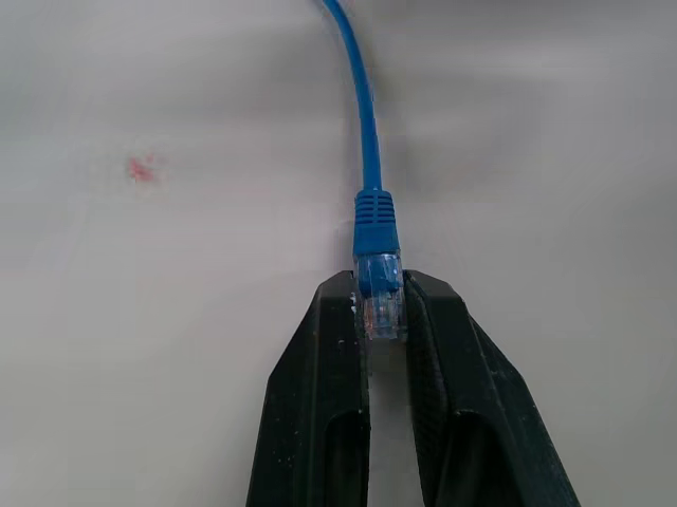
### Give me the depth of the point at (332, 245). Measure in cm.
About 11.0 cm.

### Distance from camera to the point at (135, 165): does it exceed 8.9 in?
No.

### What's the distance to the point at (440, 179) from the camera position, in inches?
About 4.5 in.

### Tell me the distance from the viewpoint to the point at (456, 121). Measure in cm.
About 12.2 cm.

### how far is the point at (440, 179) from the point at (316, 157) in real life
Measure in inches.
About 1.4 in.

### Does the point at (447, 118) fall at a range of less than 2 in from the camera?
No.

